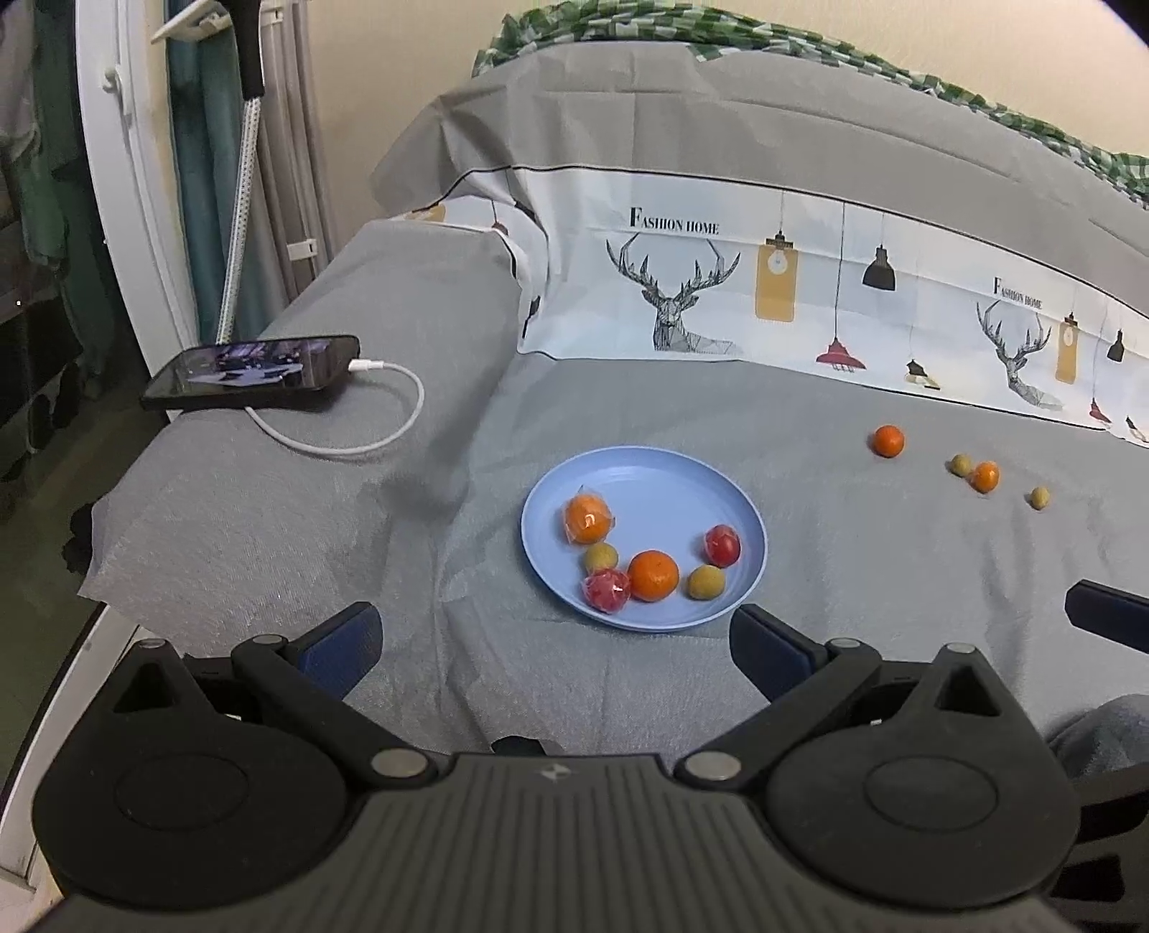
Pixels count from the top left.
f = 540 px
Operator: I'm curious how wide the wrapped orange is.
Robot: 4.0 centimetres
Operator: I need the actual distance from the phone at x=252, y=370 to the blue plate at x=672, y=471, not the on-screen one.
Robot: 36.0 centimetres
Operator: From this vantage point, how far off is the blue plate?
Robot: 48.3 centimetres
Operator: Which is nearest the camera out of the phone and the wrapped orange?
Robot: the phone
